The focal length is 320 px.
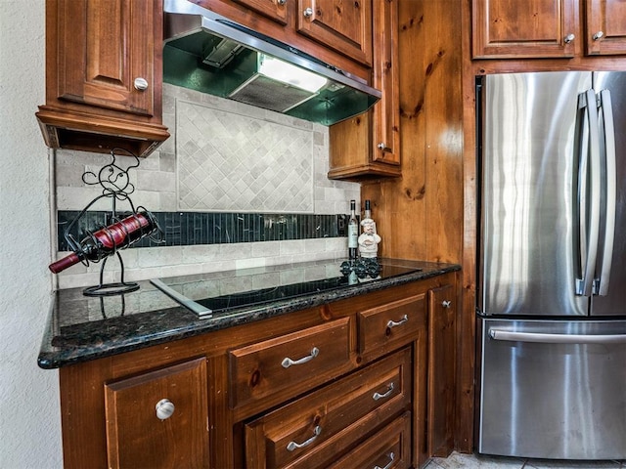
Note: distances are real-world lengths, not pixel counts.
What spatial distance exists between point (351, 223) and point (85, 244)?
1342 mm

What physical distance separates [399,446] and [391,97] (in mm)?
1655

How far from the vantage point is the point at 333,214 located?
1.92 m

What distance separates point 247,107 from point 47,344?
1267 millimetres

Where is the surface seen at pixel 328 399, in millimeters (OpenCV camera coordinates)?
(48, 522, 1010)

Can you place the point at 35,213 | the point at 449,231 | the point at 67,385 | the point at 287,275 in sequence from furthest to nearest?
the point at 449,231 → the point at 287,275 → the point at 35,213 → the point at 67,385

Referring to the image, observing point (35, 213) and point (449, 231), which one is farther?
point (449, 231)

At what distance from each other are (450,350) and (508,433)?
19.2 inches

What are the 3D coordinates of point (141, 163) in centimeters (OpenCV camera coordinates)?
(-66, -27, 122)

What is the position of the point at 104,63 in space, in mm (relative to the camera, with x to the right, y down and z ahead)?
(-560, -460, 854)

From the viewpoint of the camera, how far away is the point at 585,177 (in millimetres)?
1419

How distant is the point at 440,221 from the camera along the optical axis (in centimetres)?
166

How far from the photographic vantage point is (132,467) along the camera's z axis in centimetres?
63

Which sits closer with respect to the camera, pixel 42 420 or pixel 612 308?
pixel 42 420

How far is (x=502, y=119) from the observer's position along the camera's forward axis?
148cm

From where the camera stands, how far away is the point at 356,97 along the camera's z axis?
60.2 inches

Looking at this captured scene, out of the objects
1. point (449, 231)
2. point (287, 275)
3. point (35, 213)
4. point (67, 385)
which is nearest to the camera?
point (67, 385)

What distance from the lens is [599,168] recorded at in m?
1.39

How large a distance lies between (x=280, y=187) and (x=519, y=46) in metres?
1.35

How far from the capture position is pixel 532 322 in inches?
58.5

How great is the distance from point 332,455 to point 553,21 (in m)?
2.11

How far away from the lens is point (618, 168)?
4.74ft

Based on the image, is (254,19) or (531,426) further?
(531,426)
